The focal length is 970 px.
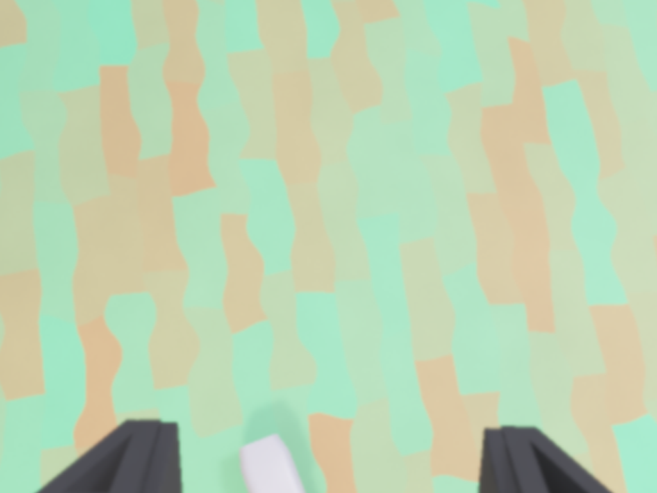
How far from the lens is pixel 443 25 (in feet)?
1.095

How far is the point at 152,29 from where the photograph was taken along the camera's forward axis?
0.325m

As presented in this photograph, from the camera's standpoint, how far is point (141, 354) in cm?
29.4

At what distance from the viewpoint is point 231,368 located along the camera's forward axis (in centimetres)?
29.4

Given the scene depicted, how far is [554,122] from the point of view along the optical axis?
0.326 meters

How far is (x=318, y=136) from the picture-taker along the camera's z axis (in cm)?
31.8

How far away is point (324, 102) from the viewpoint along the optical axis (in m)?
0.322

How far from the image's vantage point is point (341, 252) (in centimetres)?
30.7

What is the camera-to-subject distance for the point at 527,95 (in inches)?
12.92
